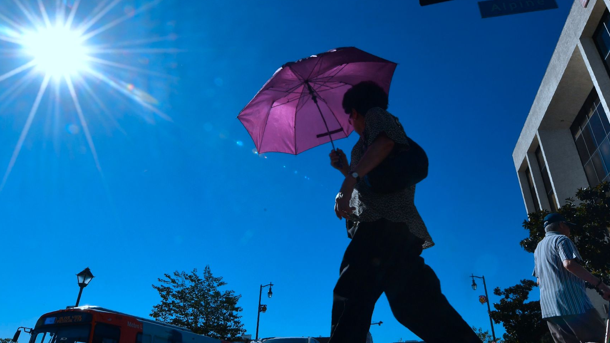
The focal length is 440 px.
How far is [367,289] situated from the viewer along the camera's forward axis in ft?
6.46

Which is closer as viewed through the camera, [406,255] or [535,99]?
[406,255]

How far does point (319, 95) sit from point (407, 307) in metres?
2.23

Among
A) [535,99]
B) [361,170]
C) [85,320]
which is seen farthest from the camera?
[535,99]

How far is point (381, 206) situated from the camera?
7.00 feet

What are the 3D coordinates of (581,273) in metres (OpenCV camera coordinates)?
(2.40, 0.89, 3.77)

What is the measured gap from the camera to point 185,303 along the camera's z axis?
3549cm

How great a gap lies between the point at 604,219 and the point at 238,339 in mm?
31329

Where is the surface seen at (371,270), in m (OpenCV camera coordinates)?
(0.30, 0.45, 2.00)

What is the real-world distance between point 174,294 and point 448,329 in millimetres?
36488

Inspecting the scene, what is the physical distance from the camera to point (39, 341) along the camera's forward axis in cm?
1292

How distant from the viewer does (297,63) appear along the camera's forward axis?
3675 mm

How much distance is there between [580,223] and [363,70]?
42.3 feet

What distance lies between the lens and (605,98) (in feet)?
65.1

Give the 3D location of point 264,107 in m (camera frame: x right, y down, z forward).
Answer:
(-0.36, -0.58, 4.04)

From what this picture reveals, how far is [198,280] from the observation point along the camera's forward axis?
36869mm

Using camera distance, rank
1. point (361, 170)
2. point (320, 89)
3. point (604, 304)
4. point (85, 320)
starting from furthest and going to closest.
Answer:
point (604, 304) > point (85, 320) > point (320, 89) > point (361, 170)

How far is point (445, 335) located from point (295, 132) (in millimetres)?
2448

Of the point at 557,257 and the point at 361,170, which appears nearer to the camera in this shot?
the point at 361,170

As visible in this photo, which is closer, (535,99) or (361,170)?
(361,170)

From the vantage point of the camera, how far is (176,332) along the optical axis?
56.3 feet

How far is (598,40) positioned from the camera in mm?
21192

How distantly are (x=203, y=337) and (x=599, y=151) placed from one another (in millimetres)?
22247
